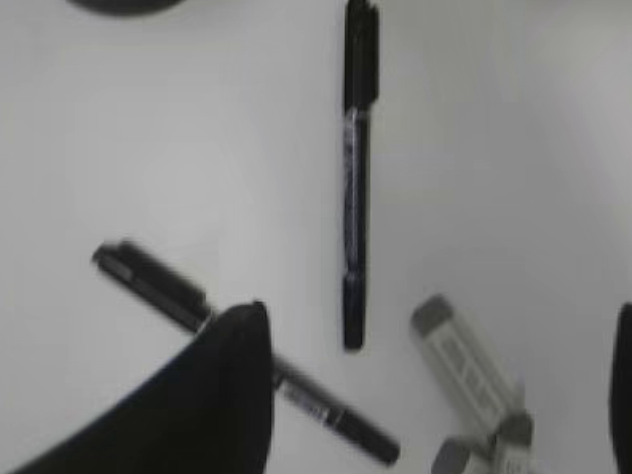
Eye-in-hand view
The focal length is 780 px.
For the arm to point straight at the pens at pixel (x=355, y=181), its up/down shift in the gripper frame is 1.9 inches down.
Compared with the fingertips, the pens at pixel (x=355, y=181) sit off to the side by 1.2 inches left.
